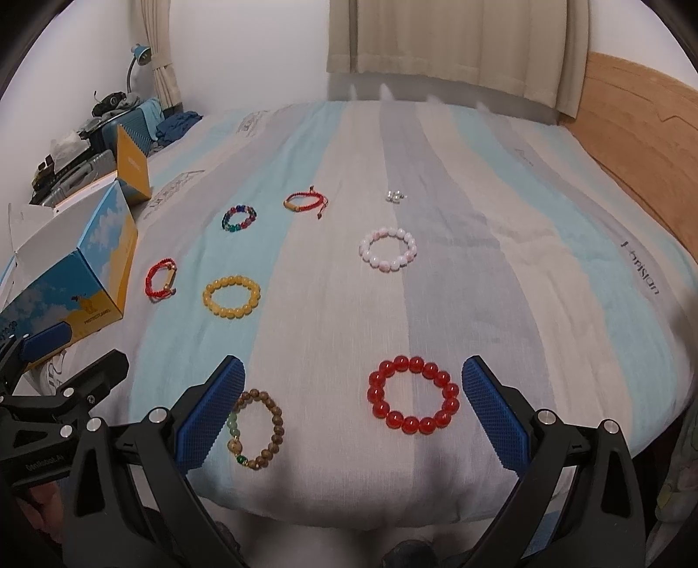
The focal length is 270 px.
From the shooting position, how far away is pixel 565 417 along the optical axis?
0.172 meters

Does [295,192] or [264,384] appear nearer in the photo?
[264,384]

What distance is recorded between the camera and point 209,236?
35.7 cm

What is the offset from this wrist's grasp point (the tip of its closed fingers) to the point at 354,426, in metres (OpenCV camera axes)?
(-0.003, 0.074, 0.060)

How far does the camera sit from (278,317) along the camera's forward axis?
0.259 meters

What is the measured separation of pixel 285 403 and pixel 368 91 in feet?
4.234

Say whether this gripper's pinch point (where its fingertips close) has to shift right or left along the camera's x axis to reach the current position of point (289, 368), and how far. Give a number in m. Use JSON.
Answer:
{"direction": "left", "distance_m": 0.060}

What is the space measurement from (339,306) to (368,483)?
0.552ft

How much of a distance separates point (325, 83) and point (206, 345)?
1.247 metres

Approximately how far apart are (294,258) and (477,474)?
29.4 cm

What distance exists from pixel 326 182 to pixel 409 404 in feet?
1.347

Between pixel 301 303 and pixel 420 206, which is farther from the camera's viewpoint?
pixel 420 206

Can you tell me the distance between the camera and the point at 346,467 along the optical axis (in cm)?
16.7

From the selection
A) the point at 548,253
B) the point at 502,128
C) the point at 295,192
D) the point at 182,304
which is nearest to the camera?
the point at 182,304

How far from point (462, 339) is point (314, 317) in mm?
146

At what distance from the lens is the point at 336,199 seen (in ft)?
1.381

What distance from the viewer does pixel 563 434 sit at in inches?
2.04

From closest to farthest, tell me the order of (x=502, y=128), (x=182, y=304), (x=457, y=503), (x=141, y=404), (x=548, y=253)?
(x=457, y=503)
(x=141, y=404)
(x=182, y=304)
(x=548, y=253)
(x=502, y=128)

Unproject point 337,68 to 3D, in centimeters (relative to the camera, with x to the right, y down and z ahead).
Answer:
(-8.0, -89.9, 85.2)

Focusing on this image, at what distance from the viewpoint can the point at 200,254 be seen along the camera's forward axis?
32.8 cm

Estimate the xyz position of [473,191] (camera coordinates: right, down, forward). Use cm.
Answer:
(22.2, -17.9, 45.9)

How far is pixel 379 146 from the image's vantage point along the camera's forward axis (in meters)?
0.645

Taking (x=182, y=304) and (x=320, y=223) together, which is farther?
(x=320, y=223)

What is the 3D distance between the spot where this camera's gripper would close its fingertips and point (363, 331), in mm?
120

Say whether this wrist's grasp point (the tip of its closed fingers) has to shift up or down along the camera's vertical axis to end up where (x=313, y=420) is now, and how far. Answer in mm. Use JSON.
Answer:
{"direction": "down", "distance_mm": 70}

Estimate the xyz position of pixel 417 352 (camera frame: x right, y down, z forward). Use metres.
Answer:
(0.054, 0.061, 0.233)

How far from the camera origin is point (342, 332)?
9.75 inches
